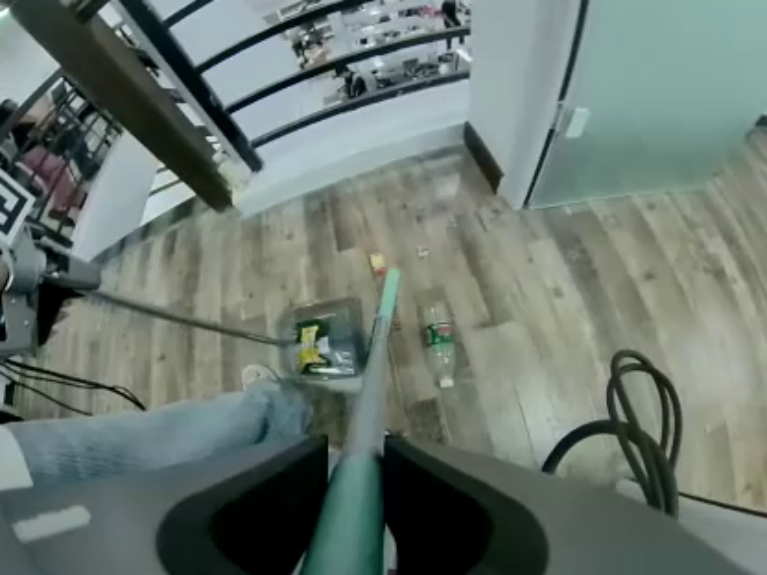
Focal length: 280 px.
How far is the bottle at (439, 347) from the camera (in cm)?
88.7
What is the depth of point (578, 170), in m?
0.72
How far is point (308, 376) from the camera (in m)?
0.90
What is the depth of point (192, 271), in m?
1.23
